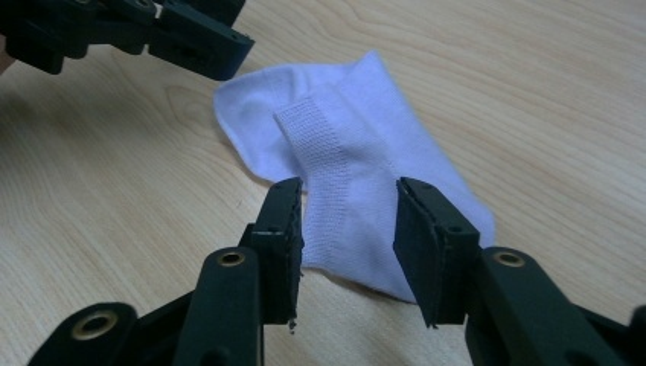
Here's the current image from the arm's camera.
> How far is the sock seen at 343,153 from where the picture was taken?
~5.2 inches
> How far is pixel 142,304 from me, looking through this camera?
~4.8 inches
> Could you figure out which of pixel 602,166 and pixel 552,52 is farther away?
pixel 552,52
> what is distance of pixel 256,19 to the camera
~8.5 inches
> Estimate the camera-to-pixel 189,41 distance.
~5.6 inches
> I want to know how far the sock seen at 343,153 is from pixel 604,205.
~4.4 inches
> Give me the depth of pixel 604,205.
~5.4 inches
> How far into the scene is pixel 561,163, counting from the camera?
~5.9 inches
